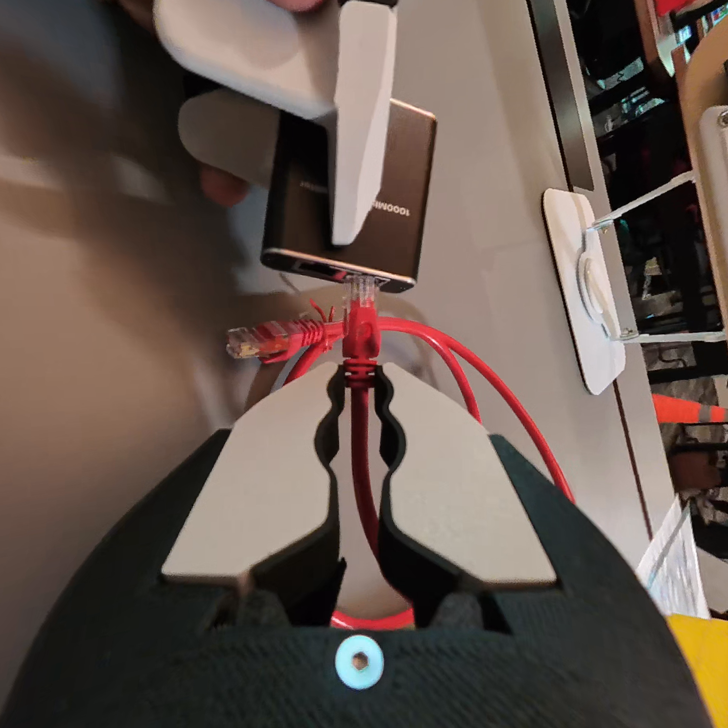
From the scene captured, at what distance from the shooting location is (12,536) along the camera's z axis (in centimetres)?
10.5

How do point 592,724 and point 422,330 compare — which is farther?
point 422,330

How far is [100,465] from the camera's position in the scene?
0.121 meters

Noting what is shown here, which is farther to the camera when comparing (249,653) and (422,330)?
(422,330)

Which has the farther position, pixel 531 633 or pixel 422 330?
pixel 422 330

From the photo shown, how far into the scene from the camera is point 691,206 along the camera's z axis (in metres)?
1.478

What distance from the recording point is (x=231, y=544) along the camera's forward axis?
0.067m

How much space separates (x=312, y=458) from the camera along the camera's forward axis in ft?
0.285

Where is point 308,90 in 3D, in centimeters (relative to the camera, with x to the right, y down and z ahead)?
(-1.4, -7.0, 10.6)

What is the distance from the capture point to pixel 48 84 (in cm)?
13.3

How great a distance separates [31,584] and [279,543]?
9.1 cm

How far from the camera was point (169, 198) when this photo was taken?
15.3cm

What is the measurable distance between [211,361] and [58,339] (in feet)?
0.155

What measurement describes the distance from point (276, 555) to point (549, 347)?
0.364 m

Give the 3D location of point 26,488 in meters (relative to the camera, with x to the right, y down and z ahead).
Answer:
(-0.096, 0.035, 0.109)

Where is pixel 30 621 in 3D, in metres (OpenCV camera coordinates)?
(-0.092, 0.071, 0.103)

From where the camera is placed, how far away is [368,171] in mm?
116

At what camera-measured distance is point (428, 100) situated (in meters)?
0.296

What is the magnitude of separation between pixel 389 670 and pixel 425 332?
6.92 inches

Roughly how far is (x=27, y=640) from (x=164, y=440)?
6.3 cm

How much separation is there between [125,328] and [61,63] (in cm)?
8.9
